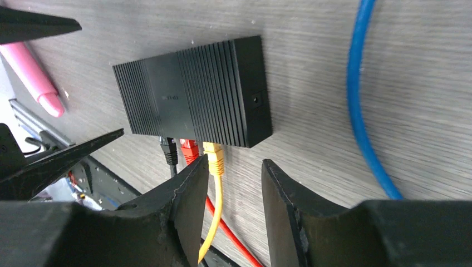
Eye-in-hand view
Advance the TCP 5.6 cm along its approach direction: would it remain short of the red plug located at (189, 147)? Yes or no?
no
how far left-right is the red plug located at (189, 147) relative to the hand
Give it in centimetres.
left 4
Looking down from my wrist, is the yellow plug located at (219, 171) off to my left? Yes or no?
yes
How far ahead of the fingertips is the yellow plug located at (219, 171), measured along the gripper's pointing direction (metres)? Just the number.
0.02
